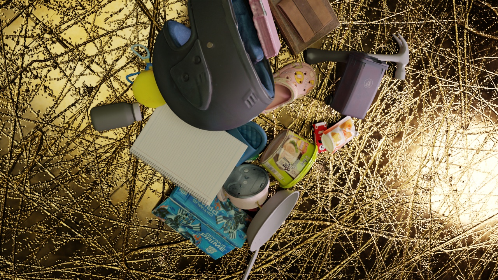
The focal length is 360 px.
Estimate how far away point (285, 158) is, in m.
0.889
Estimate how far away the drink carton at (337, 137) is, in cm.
100.7
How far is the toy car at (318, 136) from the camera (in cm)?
100.8
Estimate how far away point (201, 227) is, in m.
0.917
